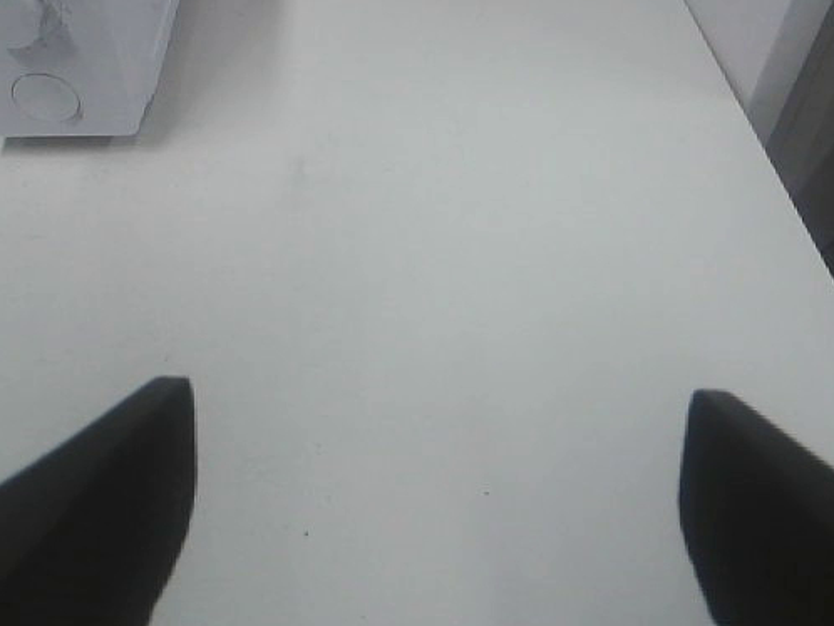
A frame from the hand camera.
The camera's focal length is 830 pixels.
Operator: Which sideways direction is away from the round button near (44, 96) for the gripper, left or right?
Options: right | left
Robot: right
Operator: which way from the knob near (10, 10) is the gripper in the image, left or right?
Options: right | left
Robot: right
